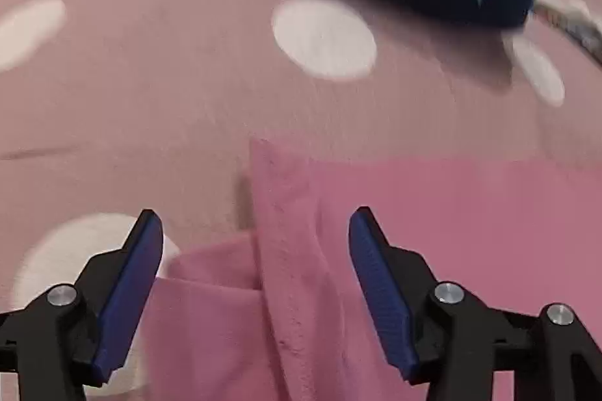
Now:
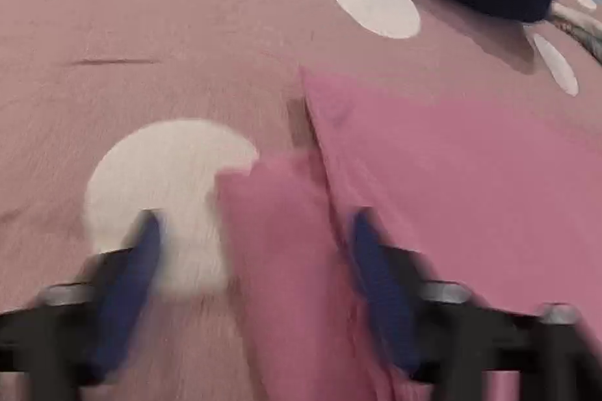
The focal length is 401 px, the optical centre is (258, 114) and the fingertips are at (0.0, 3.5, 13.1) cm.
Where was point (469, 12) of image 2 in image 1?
[437, 27]
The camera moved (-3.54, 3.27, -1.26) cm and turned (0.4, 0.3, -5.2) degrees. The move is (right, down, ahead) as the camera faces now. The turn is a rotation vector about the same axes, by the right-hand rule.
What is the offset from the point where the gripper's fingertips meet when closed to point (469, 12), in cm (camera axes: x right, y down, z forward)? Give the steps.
In image 1: (437, 27)
Lens distortion: too large to triangulate
Depth by eye: about 28.9 cm
Right of the camera: about 17.3 cm
Down from the camera: about -8.4 cm
Offset = (right, down, depth) - fingertips = (17.3, -8.4, 28.9) - (0.0, 3.5, 13.1) = (17.3, -11.9, 15.8) cm
Between the fingers? no
